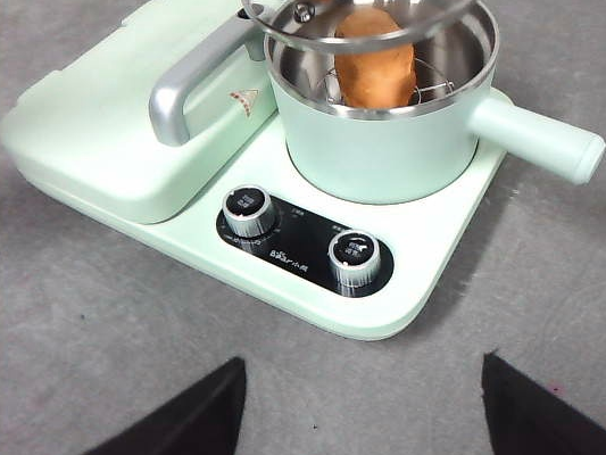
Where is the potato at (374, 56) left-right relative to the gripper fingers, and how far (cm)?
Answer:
right: 0.7 centimeters
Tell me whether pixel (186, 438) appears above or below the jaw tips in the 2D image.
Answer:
below
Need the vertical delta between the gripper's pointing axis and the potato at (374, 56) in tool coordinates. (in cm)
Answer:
up: 6.9 centimeters
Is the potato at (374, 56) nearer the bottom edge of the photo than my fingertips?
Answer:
no
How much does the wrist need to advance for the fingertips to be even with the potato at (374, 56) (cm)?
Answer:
approx. 25.1 centimeters
